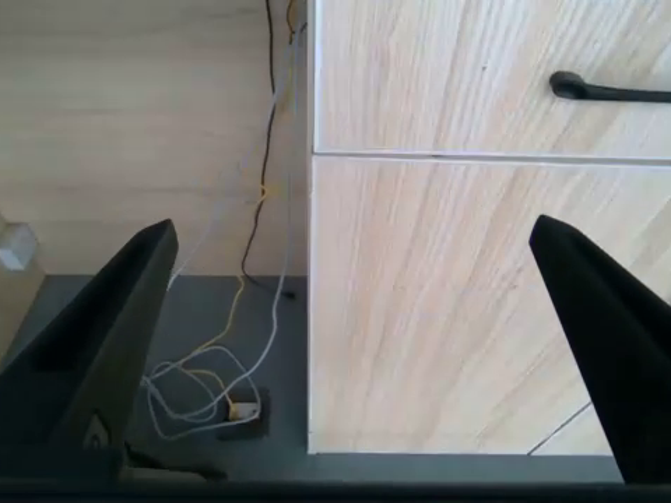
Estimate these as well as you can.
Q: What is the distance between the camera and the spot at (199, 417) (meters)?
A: 1.02 m
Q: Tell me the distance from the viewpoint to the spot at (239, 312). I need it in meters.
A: 1.17 m
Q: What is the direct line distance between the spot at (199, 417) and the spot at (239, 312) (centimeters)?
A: 27 cm
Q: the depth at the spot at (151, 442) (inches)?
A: 39 in
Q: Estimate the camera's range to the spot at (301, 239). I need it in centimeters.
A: 113 cm
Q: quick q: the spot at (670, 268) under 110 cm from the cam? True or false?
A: true
